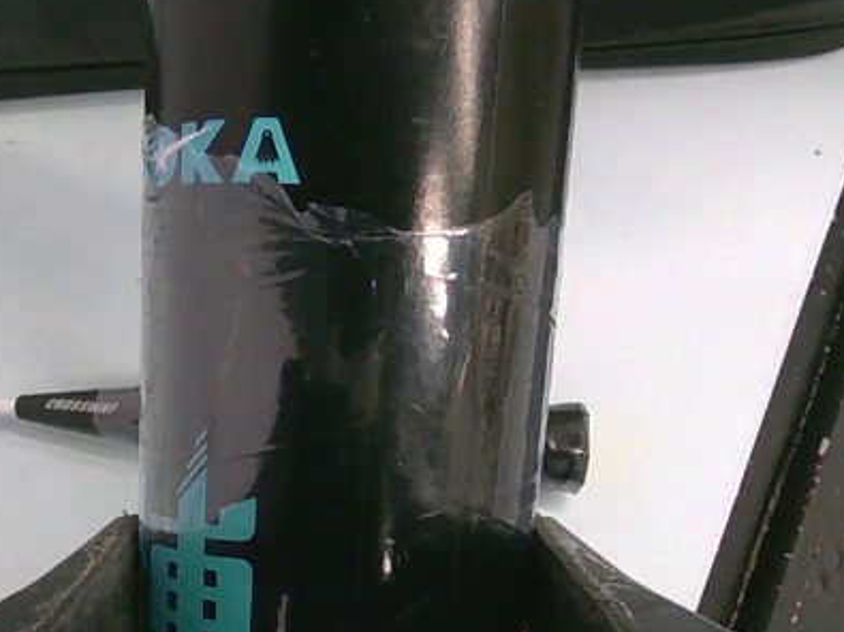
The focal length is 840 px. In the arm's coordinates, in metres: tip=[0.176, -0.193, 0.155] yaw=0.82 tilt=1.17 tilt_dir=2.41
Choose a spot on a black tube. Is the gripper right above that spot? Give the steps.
Black tube: pixel (360, 84)
Where the gripper would land: (341, 536)
Offset right in the image ≈ 0.006 m
Offset up in the image ≈ 0.044 m
Image right, in the arm's axes = (cos(yaw), sin(yaw)) = (cos(0.82), sin(0.82)) = (0.682, 0.731)
Image up, in the arm's axes = (-sin(yaw), cos(yaw)) = (-0.731, 0.682)
Move = offset right * image right + offset up * image up = 0.006 * (0.682, 0.731) + 0.044 * (-0.731, 0.682) = (-0.028, 0.034) m
Goal = tip + move = (0.176, -0.193) + (-0.028, 0.034) = (0.148, -0.159) m
Length of the move = sqrt((-0.028)^2 + 0.034^2) = 0.044 m
Lined up (within 0.02 m)? 0.044 >= 0.02, so no
